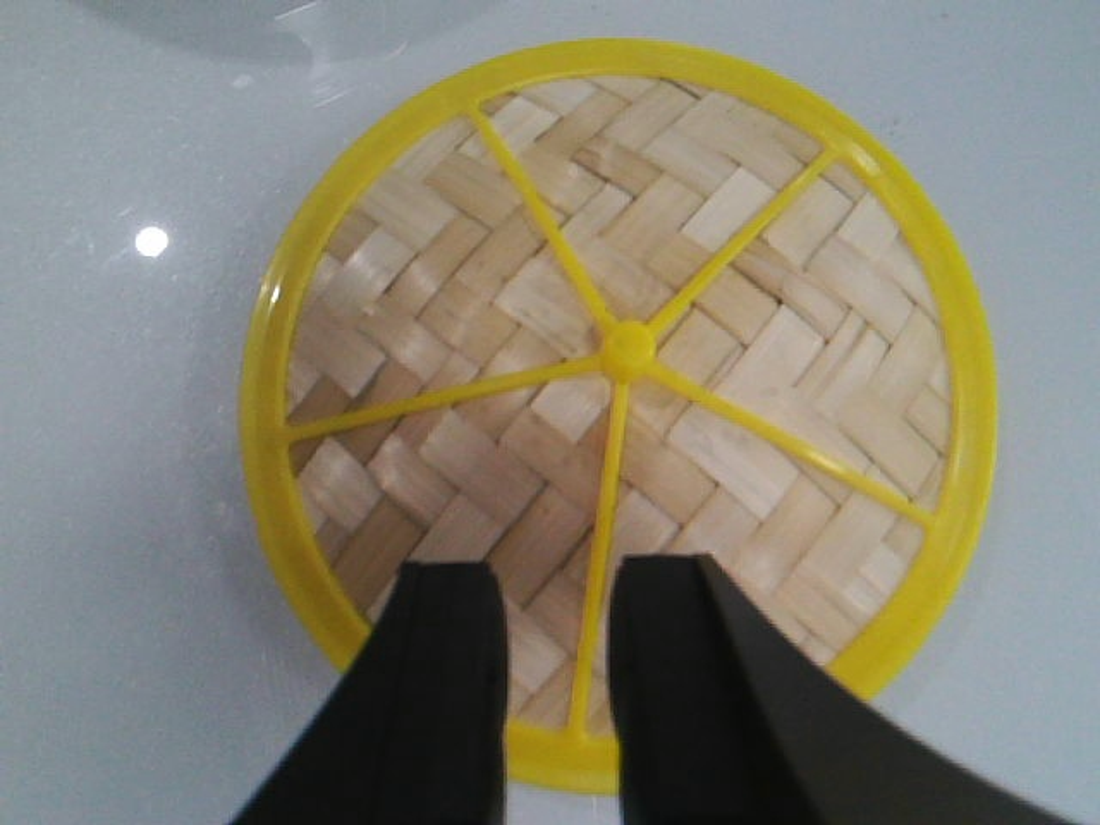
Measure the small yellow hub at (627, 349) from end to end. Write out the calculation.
True span ~ 1.6 cm
Opposite edges: (608, 373), (646, 326)
Apparent span = sqrt((646 - 608)**2 + (373 - 326)**2) = 60 px
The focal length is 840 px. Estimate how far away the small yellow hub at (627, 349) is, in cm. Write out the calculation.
Depth = focal length * true span / apparent span = 840 * 1.6 / 60 = 22.4 cm
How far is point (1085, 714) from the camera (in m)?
0.249
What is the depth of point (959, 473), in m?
0.241
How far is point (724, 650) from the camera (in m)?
0.091
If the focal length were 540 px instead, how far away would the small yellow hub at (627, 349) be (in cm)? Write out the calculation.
Depth = focal length * true span / apparent span = 540 * 1.6 / 60 = 14.4 cm
